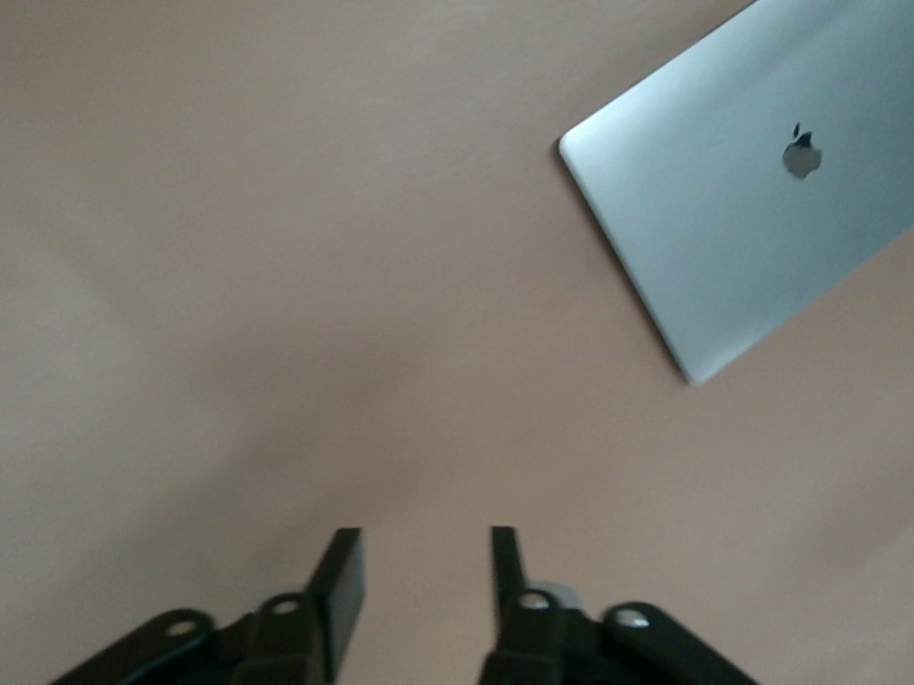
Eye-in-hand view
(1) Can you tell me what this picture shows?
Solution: A closed silver Apple laptop lies on a plain beige surface, with the two black jaws of an open gripper reaching in from the bottom edge.
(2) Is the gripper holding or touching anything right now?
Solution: No, its jaws are empty.
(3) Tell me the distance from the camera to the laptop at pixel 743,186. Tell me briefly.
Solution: It's about 15.2 in away.
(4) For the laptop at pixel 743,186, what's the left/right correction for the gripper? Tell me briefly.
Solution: Something like 8.2 in to the right.
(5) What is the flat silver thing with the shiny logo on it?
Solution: It's a closed Apple laptop.
